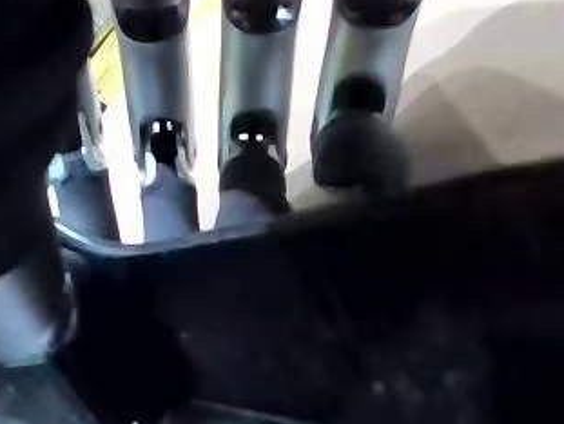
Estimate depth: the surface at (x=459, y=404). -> 8.1 centimetres
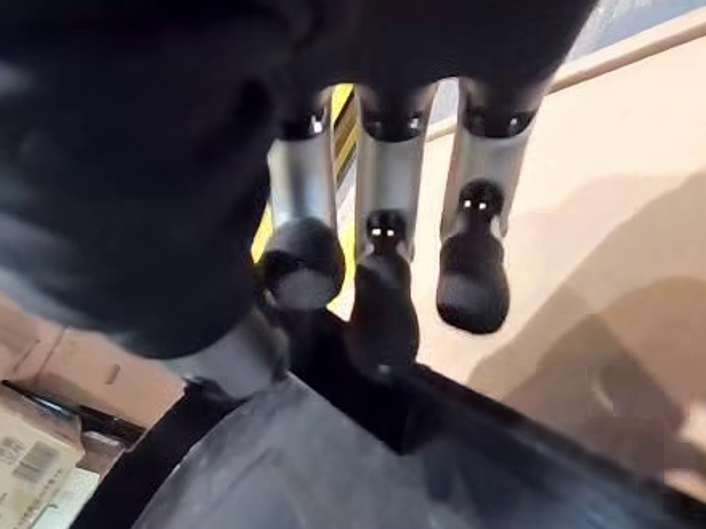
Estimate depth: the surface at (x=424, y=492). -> 12.2 centimetres
